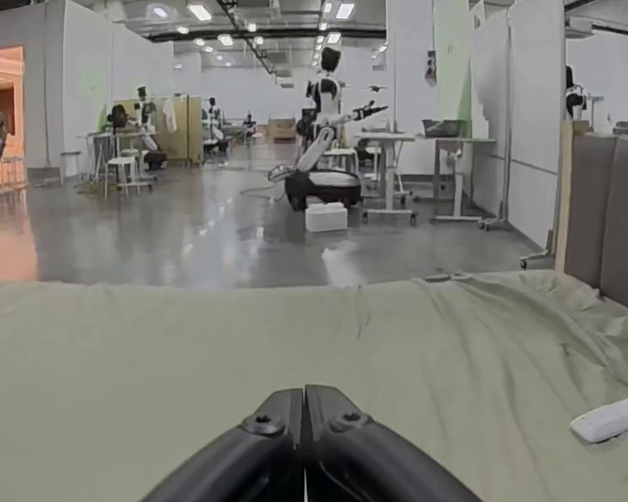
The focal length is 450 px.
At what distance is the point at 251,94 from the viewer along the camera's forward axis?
673.4 cm

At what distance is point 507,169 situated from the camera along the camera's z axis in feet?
10.597

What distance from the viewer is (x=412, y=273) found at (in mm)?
2503

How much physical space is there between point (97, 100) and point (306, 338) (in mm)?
6964

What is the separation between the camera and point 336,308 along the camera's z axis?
2.905ft

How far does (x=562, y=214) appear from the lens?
99.9 cm

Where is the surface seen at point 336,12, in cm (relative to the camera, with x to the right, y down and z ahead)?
(36.2, -383.7, 651.3)

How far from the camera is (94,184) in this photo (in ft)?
17.733

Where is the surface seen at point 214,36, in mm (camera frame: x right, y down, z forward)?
(-1640, -3478, 6622)

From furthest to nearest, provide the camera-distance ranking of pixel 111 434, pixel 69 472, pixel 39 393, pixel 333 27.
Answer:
pixel 333 27 → pixel 39 393 → pixel 111 434 → pixel 69 472

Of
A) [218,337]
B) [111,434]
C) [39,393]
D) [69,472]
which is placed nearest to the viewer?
[69,472]

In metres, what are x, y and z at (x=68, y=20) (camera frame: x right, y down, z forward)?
(-3.691, -3.326, 5.392)

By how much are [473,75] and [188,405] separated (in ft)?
12.674

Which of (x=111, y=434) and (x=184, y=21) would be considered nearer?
(x=111, y=434)

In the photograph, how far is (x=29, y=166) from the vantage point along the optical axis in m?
5.875

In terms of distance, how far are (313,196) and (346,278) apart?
61.84 inches

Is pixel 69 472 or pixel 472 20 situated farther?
pixel 472 20

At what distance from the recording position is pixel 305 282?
240.1cm

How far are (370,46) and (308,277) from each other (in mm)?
5395

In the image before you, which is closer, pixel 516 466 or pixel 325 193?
pixel 516 466

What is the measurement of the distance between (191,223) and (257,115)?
355.1cm

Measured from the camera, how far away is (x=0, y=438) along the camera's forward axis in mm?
446

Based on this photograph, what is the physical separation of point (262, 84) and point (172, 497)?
7.207 m
